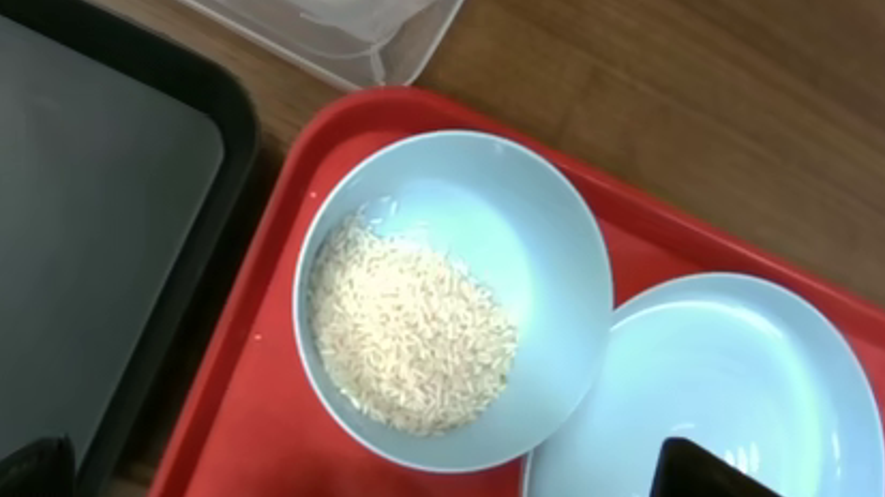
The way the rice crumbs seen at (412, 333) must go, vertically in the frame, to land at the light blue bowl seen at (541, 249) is up.
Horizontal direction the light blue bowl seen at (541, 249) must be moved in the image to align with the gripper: left.
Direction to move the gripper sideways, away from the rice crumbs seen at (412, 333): left.
